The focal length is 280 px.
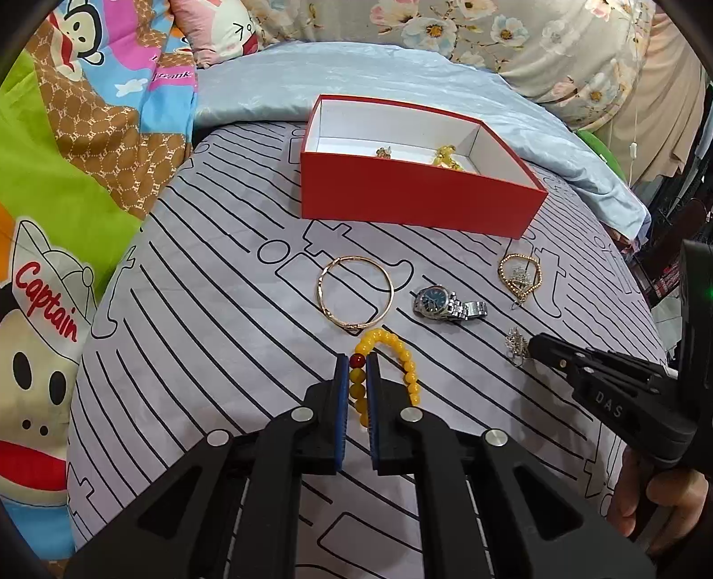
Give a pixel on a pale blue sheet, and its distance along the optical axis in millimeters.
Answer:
(356,66), 547 millimeters

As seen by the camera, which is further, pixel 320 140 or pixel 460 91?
pixel 460 91

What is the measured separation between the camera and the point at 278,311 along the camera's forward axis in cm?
18.0

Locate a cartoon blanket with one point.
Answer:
[56, 187]

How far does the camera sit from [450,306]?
7.13 inches

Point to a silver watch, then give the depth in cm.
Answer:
(439,304), 18.4 cm

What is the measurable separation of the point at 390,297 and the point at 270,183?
0.170 meters

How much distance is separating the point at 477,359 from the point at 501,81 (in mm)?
1249

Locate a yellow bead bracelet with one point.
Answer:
(403, 357)

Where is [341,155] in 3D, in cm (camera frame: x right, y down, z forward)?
(-1.1, -9.7, 18.2)

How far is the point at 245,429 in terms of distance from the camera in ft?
0.442

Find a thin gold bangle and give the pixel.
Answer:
(355, 293)

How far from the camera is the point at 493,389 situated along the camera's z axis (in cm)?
16.5

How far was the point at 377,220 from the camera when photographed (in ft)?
0.778

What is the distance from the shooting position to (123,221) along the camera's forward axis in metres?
0.233

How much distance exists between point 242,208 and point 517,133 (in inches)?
20.42

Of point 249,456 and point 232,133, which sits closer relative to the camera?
point 249,456

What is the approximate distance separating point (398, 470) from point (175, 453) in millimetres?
138

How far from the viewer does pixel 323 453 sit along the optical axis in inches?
2.48

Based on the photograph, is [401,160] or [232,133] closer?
[401,160]

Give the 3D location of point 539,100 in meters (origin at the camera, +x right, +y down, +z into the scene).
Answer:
(0.829, -0.854, 0.816)

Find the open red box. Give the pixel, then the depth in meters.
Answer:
[414, 195], 0.214 meters

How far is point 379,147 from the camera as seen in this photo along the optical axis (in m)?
0.329
